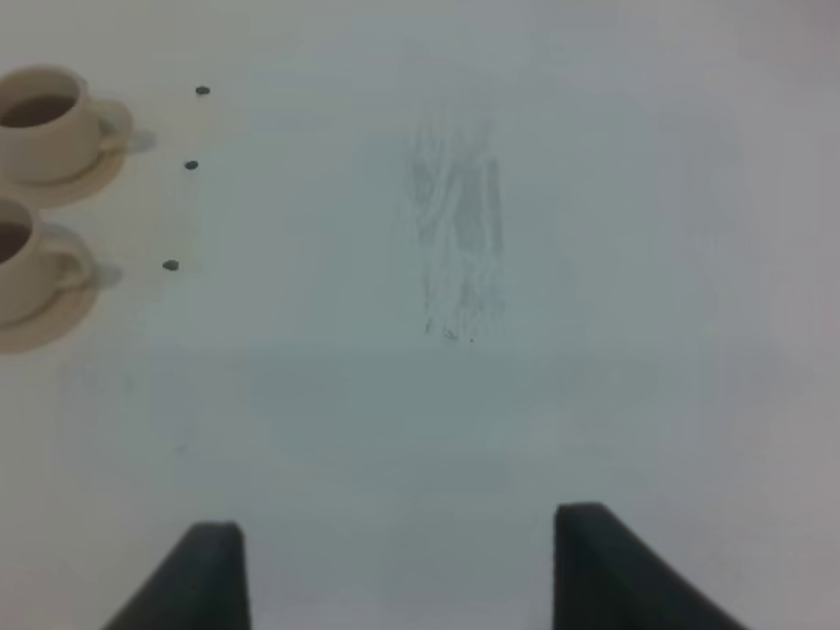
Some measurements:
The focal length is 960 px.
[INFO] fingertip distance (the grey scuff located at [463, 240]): 37.6 centimetres.
